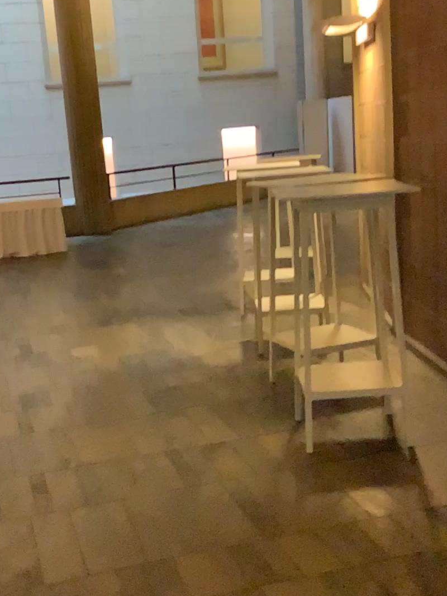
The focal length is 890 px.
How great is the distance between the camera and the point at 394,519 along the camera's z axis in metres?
3.32

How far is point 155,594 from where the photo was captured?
9.51 ft

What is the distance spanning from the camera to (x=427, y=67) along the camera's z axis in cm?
496

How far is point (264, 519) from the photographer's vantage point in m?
3.40

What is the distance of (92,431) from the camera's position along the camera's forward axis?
4.54 meters

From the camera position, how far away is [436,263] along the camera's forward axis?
501 centimetres

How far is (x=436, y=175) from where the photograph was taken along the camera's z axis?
4900 millimetres

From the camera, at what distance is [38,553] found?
3232mm

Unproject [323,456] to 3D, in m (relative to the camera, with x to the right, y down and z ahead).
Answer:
(0.44, 0.71, 3.99)

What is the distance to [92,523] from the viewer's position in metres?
3.46
